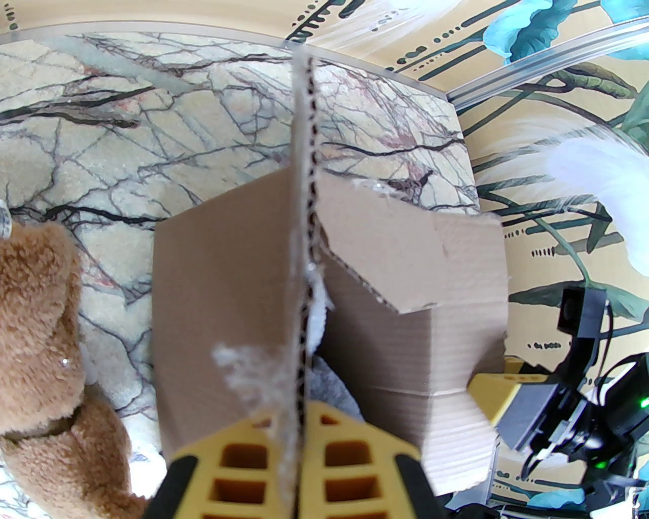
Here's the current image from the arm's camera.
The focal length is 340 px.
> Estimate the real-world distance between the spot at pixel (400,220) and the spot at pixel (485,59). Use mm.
Straight-line distance, the spot at pixel (400,220) to the spot at pixel (485,59): 530 mm.
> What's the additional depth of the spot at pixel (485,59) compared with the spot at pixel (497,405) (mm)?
The distance from the camera to the spot at pixel (485,59) exceeds that to the spot at pixel (497,405) by 290 mm.
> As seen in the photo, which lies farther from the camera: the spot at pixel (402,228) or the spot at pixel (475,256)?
Depth comparison of the spot at pixel (402,228) and the spot at pixel (475,256): the farther is the spot at pixel (475,256).
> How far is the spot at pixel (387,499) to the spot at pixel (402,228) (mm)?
The distance of the spot at pixel (387,499) from the spot at pixel (402,228) is about 147 mm.
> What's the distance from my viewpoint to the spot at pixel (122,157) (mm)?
The range from the camera to the spot at pixel (122,157) is 269 mm.
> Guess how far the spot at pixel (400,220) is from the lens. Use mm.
From the look of it, the spot at pixel (400,220) is 177 mm from the camera.
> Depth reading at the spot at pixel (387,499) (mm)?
Looking through the camera, the spot at pixel (387,499) is about 46 mm away.
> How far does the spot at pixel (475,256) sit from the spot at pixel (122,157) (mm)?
A string stretched from the spot at pixel (122,157) to the spot at pixel (475,256) would measure 298 mm.
